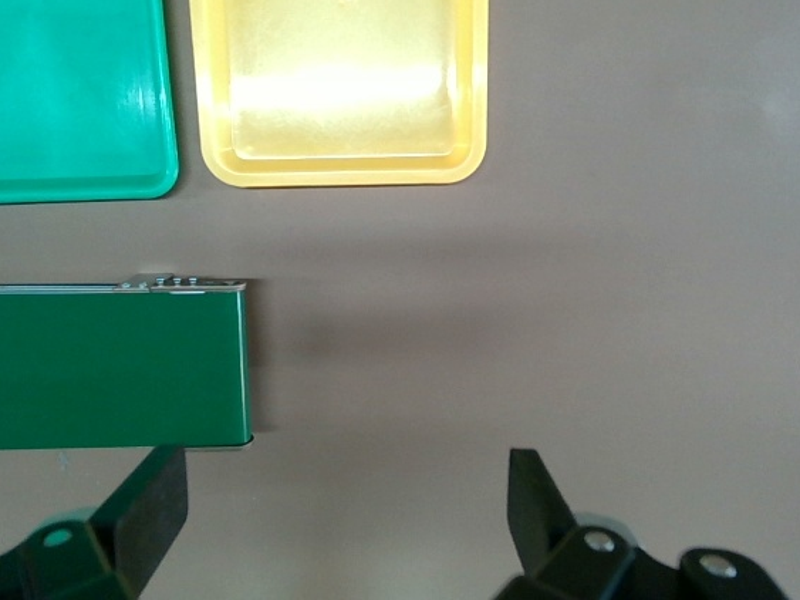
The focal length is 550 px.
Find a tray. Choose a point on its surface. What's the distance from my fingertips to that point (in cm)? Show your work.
Where the fingertips would meet: at (352, 461), depth ≈ 16.4 cm
Tray: at (338, 27), depth ≈ 51.4 cm
Forward = object depth - fingertip depth = 51.4 - 16.4 = 35.0 cm
Right of the fingertips ≈ -3.6 cm
Down from the fingertips ≈ -27.9 cm
Total distance = √(forward² + right² + down²) = √(35.0² + (-3.6)² + (-27.9)²) = 44.9 cm
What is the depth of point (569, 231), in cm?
56.1
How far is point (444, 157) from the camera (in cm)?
53.9
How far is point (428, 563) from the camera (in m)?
0.627
